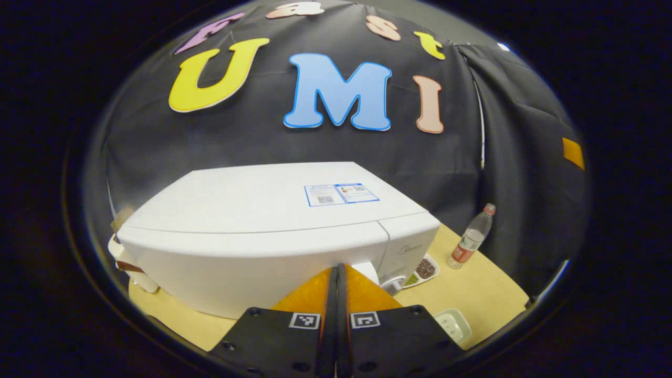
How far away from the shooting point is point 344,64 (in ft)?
1.311

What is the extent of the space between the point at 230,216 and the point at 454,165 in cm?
84.2

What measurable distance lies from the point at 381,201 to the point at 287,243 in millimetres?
127

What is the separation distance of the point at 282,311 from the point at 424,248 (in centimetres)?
18.1

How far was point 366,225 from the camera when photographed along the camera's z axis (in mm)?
158

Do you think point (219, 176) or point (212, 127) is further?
point (212, 127)

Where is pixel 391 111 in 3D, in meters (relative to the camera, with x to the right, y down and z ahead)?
(0.194, -0.320, 0.500)

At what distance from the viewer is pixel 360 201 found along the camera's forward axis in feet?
0.665

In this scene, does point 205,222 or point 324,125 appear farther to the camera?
point 324,125

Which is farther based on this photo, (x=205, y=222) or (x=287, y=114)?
(x=287, y=114)

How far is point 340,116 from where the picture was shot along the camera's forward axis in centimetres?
46.2

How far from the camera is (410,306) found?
0.208 feet

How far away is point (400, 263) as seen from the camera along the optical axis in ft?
0.583

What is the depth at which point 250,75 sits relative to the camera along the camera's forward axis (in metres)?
0.331

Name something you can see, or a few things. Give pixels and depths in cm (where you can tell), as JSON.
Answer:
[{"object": "white tray", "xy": [454, 324]}, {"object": "plastic bottle", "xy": [471, 237], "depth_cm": 31.2}, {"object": "printed label", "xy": [341, 194], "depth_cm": 21.9}, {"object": "wooden table", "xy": [482, 285]}, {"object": "microwave oven", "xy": [273, 231], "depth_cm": 13.9}]

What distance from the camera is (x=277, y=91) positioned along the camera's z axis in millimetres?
382

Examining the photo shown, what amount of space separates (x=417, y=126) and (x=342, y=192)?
0.522 m

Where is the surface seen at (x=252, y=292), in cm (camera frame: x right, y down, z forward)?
(-8.9, 12.1, 13.1)
